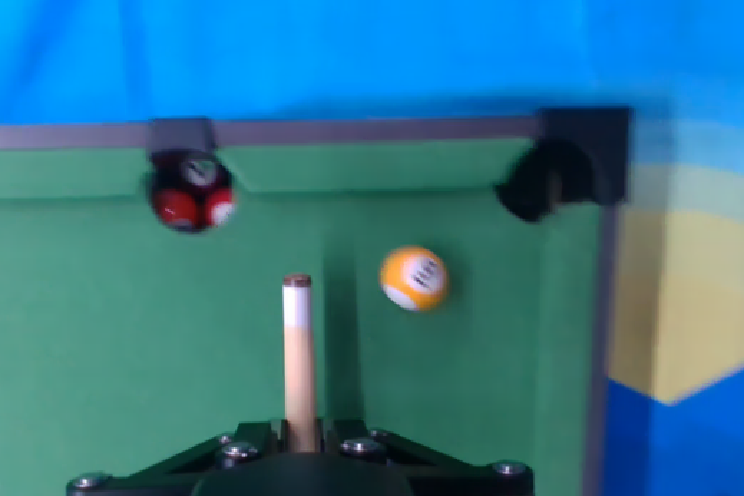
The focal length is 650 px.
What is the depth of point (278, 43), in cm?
31.5
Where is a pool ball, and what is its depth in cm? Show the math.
Location: (415, 277)
Endpoints: (380, 278), (447, 278)
Apparent span = 447 - 380 = 67 px
True span ≈ 2.7 cm
Depth = focal length · true span / apparent span = 650 · 2.7 / 67 = 26.2 cm
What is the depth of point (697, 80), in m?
0.327
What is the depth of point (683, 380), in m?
0.352
